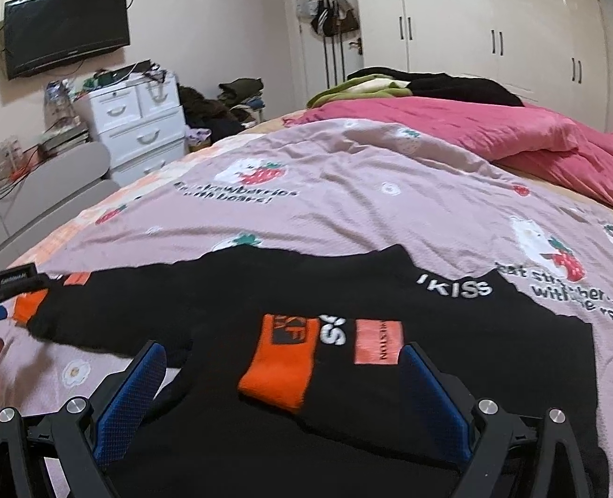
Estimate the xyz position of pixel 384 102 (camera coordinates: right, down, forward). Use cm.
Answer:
(26.3, -48.1, 83.7)

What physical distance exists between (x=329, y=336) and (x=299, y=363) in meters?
0.036

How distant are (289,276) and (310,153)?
39.9cm

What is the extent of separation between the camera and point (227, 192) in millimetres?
497

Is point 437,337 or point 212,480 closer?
point 212,480

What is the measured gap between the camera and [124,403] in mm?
67

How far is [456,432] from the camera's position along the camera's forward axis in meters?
0.061

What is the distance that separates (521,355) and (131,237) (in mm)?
519

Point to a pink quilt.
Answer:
(543, 145)

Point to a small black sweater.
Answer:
[379, 286]

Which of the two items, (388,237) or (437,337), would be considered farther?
(388,237)

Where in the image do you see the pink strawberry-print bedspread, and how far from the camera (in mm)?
[355, 192], 450 mm

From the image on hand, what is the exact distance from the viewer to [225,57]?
2.001 m

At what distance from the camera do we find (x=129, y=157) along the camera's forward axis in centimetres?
119.9

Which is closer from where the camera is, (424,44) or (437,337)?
(437,337)

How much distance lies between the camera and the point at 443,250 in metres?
0.345

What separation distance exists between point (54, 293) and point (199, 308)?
0.244 m

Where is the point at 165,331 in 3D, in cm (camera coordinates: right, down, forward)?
(-12.7, 7.4, 23.1)

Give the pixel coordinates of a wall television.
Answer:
[66, 27]

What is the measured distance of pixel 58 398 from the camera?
16.5 cm

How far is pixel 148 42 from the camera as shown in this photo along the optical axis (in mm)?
1336
